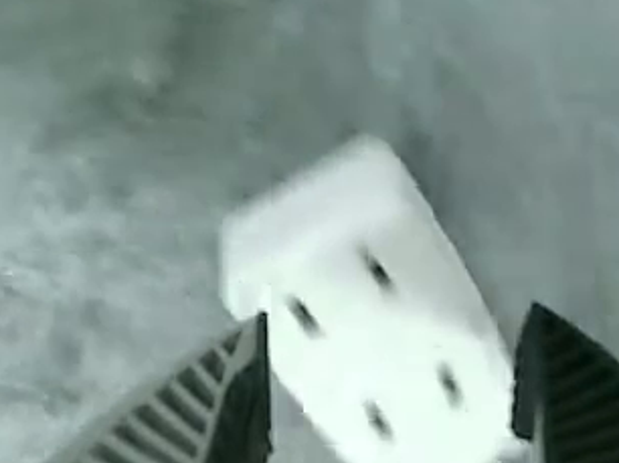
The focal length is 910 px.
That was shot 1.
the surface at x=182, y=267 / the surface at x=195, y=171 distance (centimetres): 1.8
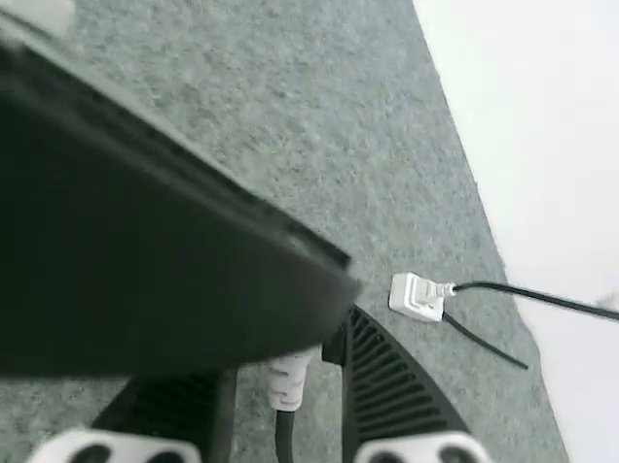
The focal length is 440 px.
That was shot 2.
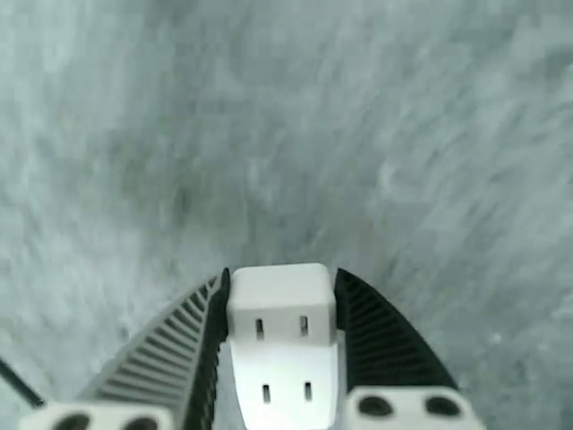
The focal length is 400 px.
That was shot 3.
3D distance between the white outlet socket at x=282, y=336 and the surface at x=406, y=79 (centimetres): 8.8
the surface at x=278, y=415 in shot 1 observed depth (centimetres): 16.9
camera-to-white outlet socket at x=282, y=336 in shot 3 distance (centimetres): 11.3
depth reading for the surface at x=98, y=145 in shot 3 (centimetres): 15.5
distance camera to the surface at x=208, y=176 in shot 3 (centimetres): 14.9
